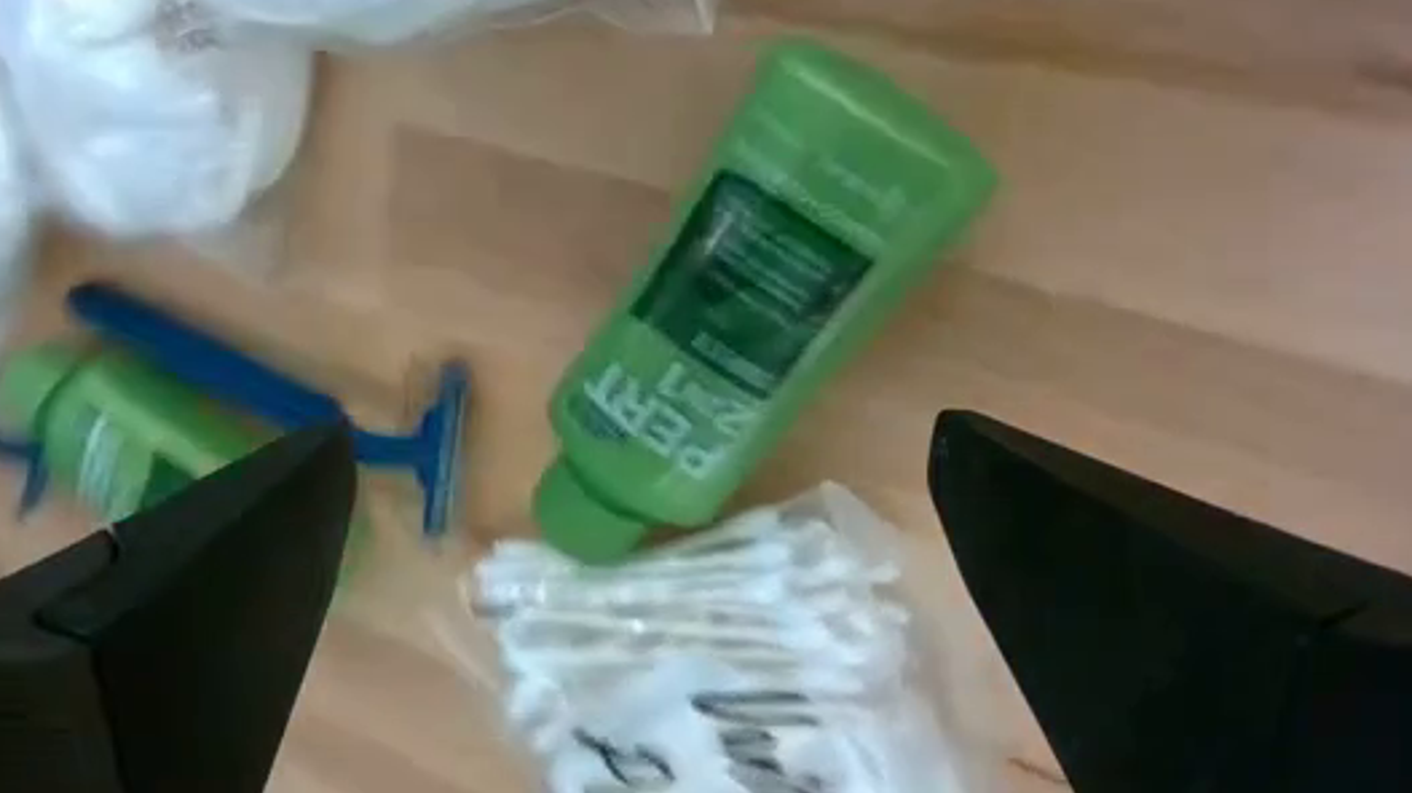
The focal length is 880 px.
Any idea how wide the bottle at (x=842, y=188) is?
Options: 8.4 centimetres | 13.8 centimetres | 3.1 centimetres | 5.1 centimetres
3.1 centimetres
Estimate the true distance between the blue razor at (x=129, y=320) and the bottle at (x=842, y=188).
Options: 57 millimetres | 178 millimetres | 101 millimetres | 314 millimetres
178 millimetres
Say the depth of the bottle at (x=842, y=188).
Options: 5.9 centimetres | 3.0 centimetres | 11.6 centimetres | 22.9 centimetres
11.6 centimetres
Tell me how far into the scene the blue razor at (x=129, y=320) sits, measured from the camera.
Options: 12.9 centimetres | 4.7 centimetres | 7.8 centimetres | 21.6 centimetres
21.6 centimetres
